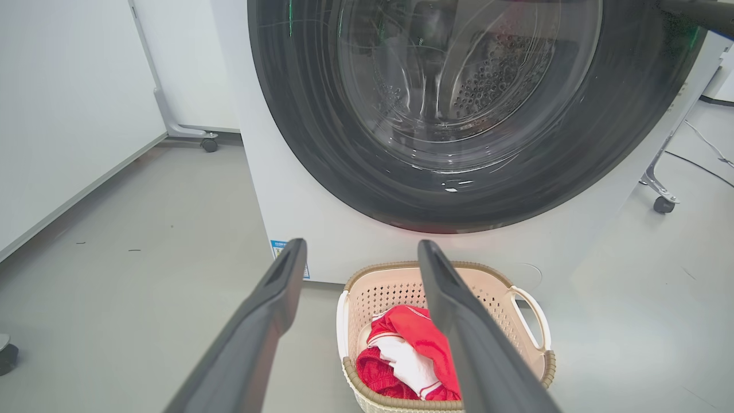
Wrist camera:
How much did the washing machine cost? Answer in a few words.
Can't tell from the photo.
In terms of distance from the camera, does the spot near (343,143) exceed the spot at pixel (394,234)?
no
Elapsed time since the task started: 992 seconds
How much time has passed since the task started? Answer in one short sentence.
992 seconds have passed since the task started.
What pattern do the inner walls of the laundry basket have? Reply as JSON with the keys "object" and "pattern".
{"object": "laundry basket", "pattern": "rows of small holes"}
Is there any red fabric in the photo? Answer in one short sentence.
Yes, there is some red fabric.
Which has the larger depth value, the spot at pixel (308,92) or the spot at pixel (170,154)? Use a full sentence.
Depth comparison of the spot at pixel (308,92) and the spot at pixel (170,154): the farther is the spot at pixel (170,154).
